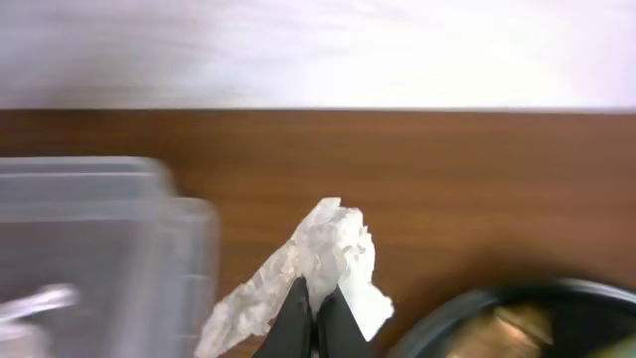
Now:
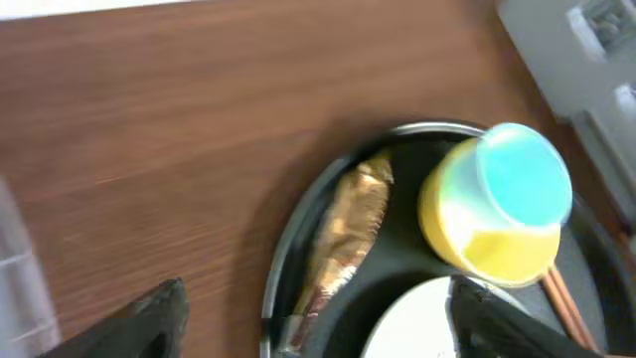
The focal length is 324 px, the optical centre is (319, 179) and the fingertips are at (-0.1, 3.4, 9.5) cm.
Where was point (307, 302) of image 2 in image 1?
out of view
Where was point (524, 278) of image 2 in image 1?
out of view
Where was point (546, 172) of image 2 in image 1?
out of view
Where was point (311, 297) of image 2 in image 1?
out of view
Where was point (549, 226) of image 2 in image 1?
out of view
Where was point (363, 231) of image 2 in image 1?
out of view
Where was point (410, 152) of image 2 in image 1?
[580, 315]
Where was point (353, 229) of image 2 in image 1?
out of view
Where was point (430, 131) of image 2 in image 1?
[609, 296]
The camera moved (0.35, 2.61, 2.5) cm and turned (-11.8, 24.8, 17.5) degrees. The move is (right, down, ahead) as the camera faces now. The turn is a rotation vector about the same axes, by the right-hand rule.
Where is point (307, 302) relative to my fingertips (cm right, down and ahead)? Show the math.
Match in image 1: out of view, so can't triangulate
Depth ~ 22.9 cm
Right of the camera = (x - centre x) * depth / focal length = (307 - 319) * 22.9 / 324 = -0.8 cm
Down from the camera = (y - centre y) * depth / focal length = (302 - 179) * 22.9 / 324 = 8.7 cm
From the fingertips = (right, down, depth) - fingertips = (-0.8, 8.7, 22.9) - (-0.1, 3.4, 9.5) = (-0.7, 5.3, 13.4) cm
Is that point where the fingertips would close? no
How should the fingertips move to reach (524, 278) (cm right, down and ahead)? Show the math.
Match in image 1: out of view, so can't triangulate
Depth ~ 25.0 cm
Right of the camera ~ 16.0 cm
Down from the camera ~ 7.7 cm
From the fingertips = (right, down, depth) - fingertips = (16.0, 7.7, 25.0) - (-0.1, 3.4, 9.5) = (16.1, 4.3, 15.5) cm
Is that point where the fingertips would close? no
